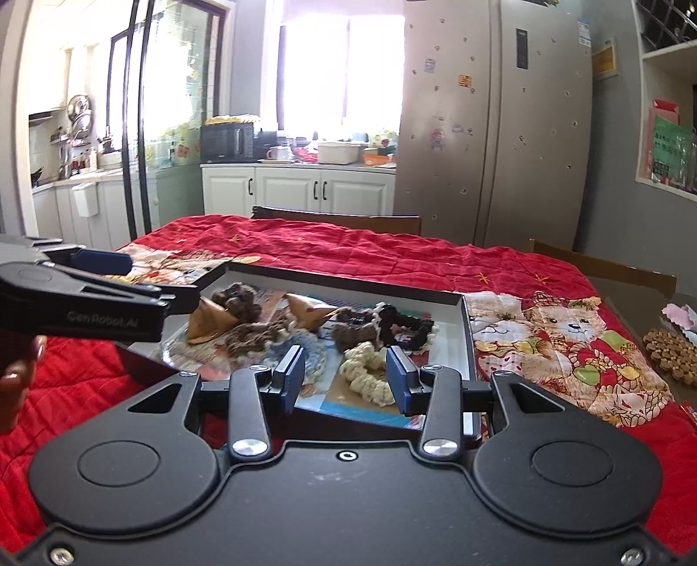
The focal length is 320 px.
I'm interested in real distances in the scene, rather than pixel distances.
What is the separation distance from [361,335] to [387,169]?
161.7cm

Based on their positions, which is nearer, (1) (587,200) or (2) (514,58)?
(2) (514,58)

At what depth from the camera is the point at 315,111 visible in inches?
85.68

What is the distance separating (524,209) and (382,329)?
1303 millimetres

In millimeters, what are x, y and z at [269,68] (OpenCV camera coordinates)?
(-579, -1559, 2065)

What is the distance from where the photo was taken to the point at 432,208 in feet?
4.68

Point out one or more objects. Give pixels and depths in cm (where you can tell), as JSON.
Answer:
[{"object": "beaded brown mat", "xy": [671, 353]}, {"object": "cream scrunchie", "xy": [366, 377], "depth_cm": 26.2}]

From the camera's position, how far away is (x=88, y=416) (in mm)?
201

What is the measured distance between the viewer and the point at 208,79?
6.636 ft

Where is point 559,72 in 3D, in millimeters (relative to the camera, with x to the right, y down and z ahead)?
(960, -905, 1013)

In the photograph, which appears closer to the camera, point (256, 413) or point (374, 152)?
point (256, 413)

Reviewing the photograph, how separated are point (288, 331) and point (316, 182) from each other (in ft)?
5.59

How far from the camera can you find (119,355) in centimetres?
24.9

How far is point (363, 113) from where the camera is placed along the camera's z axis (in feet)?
6.84

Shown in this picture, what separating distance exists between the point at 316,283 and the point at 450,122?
1.18 meters

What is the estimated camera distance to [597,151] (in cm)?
111.7

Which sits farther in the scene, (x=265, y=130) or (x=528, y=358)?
(x=265, y=130)

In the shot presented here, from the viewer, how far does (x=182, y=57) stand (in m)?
1.76
